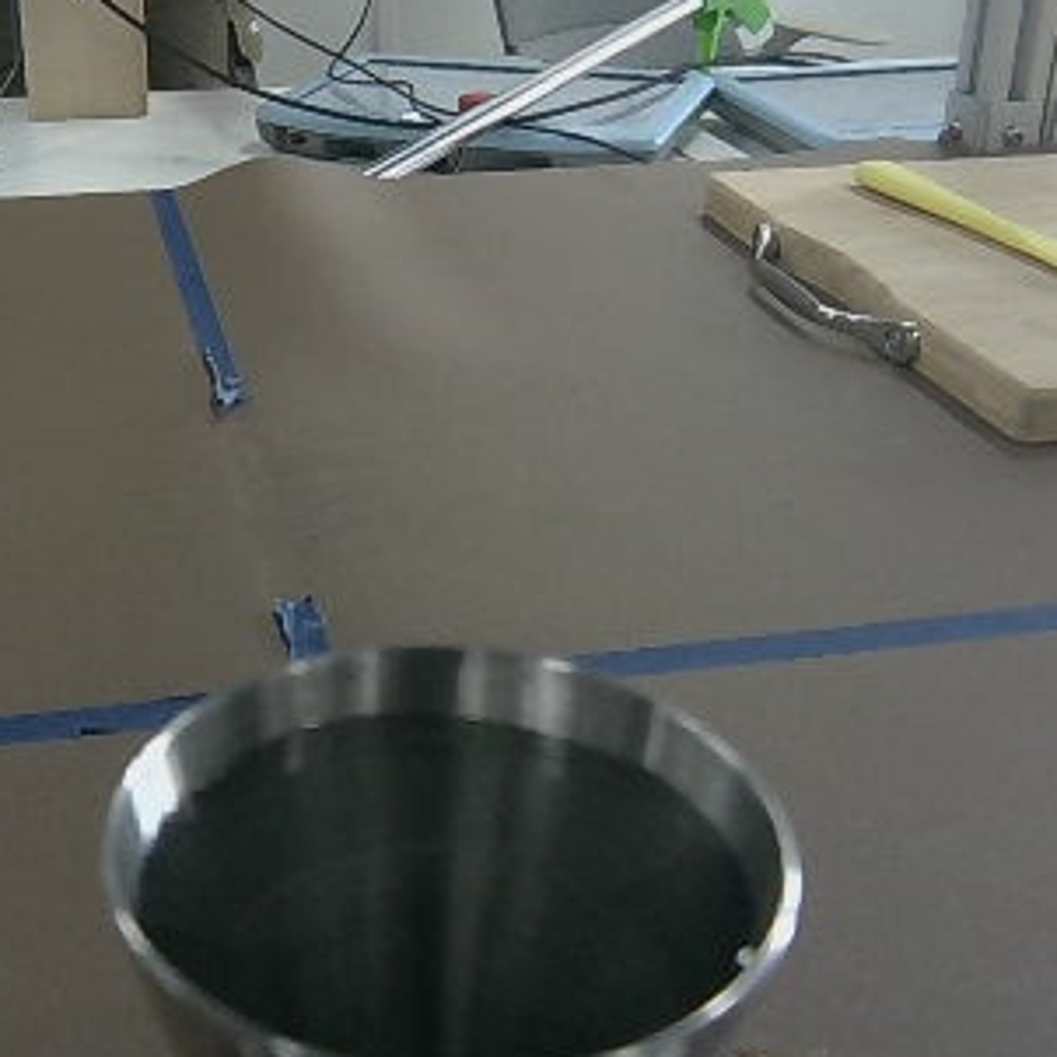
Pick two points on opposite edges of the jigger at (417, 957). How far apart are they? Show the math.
Physical span ~ 4.9 cm
Edges: (138, 957), (778, 957)
Apparent span = 778 - 138 = 640 px
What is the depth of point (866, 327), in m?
0.519
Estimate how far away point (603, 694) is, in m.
0.139
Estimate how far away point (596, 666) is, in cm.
35.2
